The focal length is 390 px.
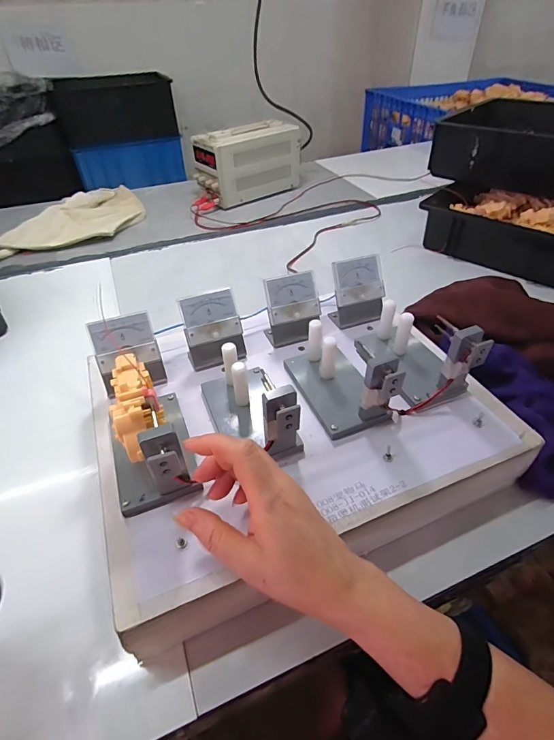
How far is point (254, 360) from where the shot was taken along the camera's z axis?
0.475 metres

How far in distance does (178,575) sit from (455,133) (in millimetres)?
879

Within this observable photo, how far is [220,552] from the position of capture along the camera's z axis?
0.263 m

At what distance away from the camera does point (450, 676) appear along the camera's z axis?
24.5 cm

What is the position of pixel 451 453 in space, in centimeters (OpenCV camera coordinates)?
(16.1, 7.7, 36.2)

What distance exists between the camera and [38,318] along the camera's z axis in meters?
0.650

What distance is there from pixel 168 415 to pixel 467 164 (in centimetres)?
79.4

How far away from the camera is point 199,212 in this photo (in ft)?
3.144

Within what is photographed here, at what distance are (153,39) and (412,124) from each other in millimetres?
1245

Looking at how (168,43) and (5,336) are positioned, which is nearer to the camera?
(5,336)

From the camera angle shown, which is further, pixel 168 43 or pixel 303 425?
pixel 168 43

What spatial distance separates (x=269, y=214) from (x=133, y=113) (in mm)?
1272

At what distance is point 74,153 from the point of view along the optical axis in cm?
173.7

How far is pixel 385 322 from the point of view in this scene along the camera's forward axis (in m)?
0.470

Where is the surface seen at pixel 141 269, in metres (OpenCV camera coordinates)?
(-0.270, -0.200, 0.785)

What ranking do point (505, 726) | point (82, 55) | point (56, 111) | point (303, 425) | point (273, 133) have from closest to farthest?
point (505, 726)
point (303, 425)
point (273, 133)
point (56, 111)
point (82, 55)

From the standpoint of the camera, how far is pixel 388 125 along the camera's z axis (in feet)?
5.740

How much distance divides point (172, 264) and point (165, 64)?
5.484ft

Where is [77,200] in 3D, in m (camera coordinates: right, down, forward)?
(-0.497, -0.422, 0.981)

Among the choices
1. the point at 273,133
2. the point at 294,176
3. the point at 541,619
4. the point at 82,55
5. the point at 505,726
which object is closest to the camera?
the point at 505,726

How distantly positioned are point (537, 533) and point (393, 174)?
1797mm

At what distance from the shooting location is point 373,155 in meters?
1.855

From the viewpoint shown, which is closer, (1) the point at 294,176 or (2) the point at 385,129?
(1) the point at 294,176
